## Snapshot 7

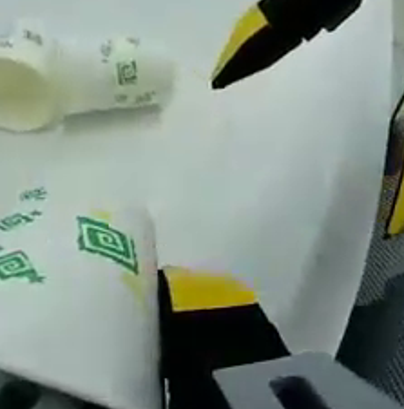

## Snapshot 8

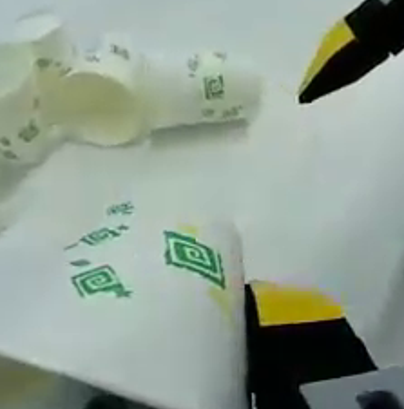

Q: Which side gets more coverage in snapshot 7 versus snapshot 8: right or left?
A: right
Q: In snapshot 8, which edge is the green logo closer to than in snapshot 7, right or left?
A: right
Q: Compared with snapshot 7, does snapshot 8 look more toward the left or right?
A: left
